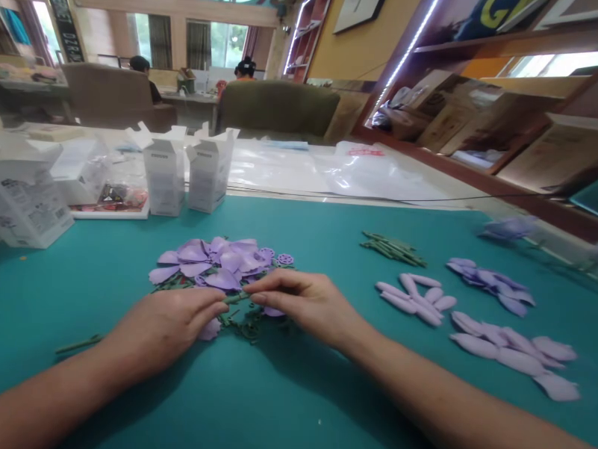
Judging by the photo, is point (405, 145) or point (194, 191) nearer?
point (194, 191)

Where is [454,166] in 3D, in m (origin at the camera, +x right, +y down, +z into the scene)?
(0.507, -0.268, 0.972)

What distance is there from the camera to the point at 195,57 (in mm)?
4520

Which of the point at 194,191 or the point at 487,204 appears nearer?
the point at 194,191

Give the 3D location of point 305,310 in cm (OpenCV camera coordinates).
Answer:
(0.3, 10.6, 23.8)

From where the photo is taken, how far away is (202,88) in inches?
133.19

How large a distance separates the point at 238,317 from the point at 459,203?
786mm

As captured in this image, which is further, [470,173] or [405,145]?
[405,145]

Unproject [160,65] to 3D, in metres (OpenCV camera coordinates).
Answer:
(-3.049, -4.838, 4.364)

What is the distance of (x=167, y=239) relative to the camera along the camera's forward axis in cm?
37.7

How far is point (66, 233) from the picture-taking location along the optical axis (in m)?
0.331

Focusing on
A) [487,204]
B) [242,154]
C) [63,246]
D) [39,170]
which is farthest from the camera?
[242,154]

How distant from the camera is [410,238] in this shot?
24.48 inches

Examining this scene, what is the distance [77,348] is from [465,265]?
62.1 centimetres

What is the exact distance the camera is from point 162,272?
32.0 centimetres

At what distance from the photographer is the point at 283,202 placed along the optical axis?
2.026 feet

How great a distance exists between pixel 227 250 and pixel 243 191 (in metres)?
0.294

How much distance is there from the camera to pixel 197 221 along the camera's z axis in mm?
453

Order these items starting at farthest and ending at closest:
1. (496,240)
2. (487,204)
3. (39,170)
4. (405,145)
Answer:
(405,145), (487,204), (496,240), (39,170)

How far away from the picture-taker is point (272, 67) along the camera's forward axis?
4.903 m

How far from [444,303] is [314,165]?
0.675 m

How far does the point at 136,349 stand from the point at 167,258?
0.208 meters

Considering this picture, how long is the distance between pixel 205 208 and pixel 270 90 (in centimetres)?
133.7
